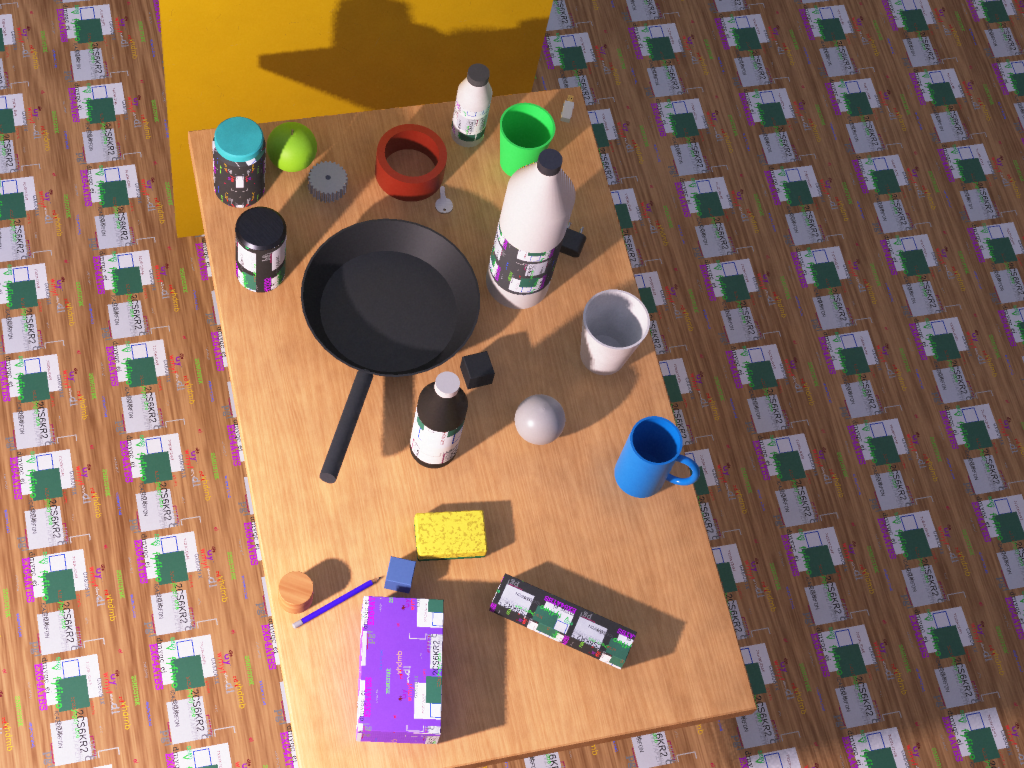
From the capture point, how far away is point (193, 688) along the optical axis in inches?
110.46

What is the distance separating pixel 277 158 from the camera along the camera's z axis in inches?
97.19

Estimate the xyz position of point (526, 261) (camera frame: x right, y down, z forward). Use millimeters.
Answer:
(19, -160, 2346)

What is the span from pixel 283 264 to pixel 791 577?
3.631 ft

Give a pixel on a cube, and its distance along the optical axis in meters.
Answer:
[477, 370], 2.377 meters

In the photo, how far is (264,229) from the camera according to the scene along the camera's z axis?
232.8 centimetres

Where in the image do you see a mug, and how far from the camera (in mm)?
(656, 448), 2367 mm

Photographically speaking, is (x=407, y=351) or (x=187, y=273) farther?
(x=187, y=273)

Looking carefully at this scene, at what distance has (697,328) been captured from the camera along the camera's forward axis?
3.20 metres

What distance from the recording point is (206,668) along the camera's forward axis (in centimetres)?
282.2

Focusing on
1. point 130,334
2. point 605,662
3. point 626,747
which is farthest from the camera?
point 130,334

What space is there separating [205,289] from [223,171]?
737 mm

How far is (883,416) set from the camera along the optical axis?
3.17 meters

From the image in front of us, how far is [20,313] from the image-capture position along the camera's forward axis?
3045mm

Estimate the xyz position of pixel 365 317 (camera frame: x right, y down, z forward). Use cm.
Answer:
(-19.8, -9.0, 242.4)

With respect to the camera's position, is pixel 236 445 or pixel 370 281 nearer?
pixel 370 281

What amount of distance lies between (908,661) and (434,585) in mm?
1053

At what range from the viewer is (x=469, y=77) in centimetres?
244.3

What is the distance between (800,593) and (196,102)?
4.173 ft
